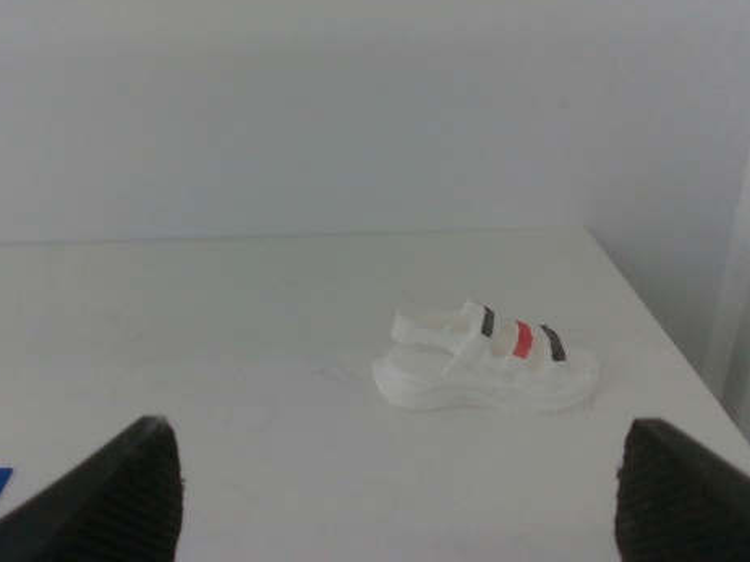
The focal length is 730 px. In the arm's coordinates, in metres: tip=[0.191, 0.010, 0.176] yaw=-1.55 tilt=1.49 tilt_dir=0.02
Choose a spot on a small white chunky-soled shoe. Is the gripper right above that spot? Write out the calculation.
Small white chunky-soled shoe: at (465, 360)
Where the gripper would land: below the picture
Gap right in the picture ≈ 0.052 m
Gap up in the picture ≈ 0.265 m
Picture right, in the arm's axes = (cos(yaw), sin(yaw)) = (cos(-1.55), sin(-1.55)) = (0.021, -1.000)
Picture up, in the arm's axes = (-sin(yaw), cos(yaw)) = (1.000, 0.021)
Move = gap right * picture right + gap up * picture up = 0.052 * (0.021, -1.000) + 0.265 * (1.000, 0.021) = (0.266, -0.046) m
Goal = tip + move = (0.191, 0.010) + (0.266, -0.046) = (0.457, -0.036) m
Distance to move = sqrt(0.266^2 + (-0.046)^2) = 0.270 m
Lined up (within 0.02 m)? 0.270 >= 0.02, so no
